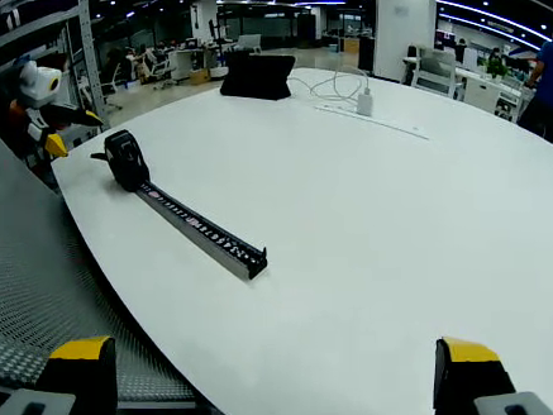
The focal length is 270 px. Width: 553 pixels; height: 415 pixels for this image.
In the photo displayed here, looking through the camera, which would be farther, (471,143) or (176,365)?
(471,143)

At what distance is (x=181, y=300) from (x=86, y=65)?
45.36 inches

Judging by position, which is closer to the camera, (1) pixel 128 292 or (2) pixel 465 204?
(1) pixel 128 292

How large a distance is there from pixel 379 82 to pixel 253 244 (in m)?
0.986

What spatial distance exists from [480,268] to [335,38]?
697.7 centimetres

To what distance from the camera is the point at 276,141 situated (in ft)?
1.586

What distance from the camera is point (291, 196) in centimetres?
34.4

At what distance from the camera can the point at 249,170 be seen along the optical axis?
15.78 inches

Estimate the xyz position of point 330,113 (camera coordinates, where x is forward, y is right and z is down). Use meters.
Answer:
(0.610, 0.131, -0.226)

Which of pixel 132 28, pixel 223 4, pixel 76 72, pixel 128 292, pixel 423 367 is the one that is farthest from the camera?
pixel 223 4

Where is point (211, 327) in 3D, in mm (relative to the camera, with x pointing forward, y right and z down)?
(203, -53, 99)

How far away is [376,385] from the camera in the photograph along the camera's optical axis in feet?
0.515

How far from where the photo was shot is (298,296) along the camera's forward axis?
22.6cm

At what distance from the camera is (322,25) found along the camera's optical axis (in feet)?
18.247

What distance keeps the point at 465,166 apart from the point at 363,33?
21.032 feet

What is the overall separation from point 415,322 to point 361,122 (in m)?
0.478

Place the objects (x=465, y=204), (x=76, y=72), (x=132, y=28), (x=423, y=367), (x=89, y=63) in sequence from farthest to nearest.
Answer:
1. (x=132, y=28)
2. (x=76, y=72)
3. (x=89, y=63)
4. (x=465, y=204)
5. (x=423, y=367)

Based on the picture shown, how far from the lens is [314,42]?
573.5 centimetres

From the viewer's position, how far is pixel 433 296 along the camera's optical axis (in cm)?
21.4

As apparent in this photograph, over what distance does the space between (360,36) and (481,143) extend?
6.197m

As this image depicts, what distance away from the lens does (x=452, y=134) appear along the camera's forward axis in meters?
0.535

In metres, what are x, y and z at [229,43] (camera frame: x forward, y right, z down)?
(4.841, -0.947, -3.450)

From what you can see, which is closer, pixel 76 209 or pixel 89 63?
pixel 76 209
